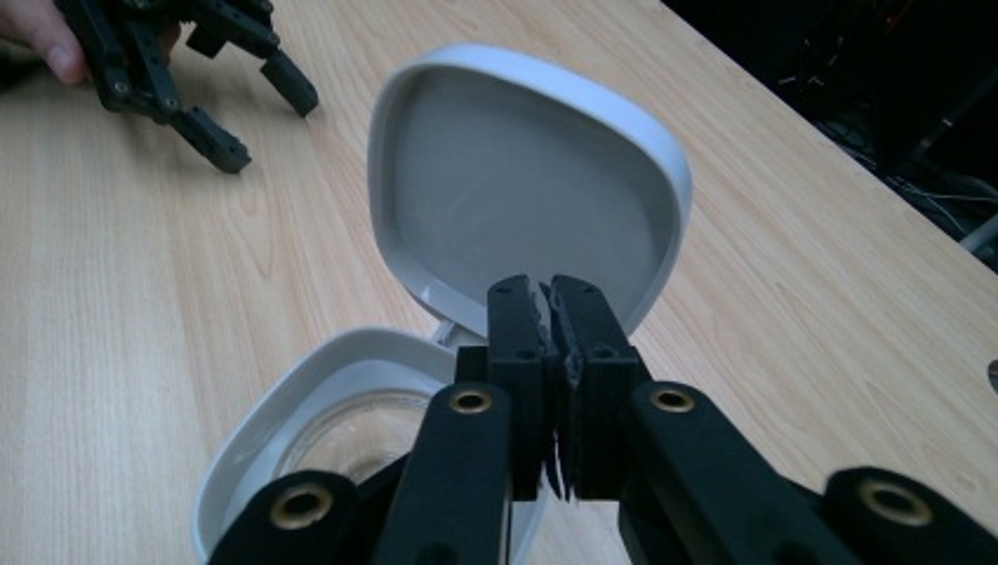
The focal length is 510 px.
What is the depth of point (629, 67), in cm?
47.4
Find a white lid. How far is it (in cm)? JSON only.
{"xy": [528, 173], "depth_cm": 11.8}
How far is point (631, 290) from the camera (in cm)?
10.3
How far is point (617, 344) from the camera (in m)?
0.079
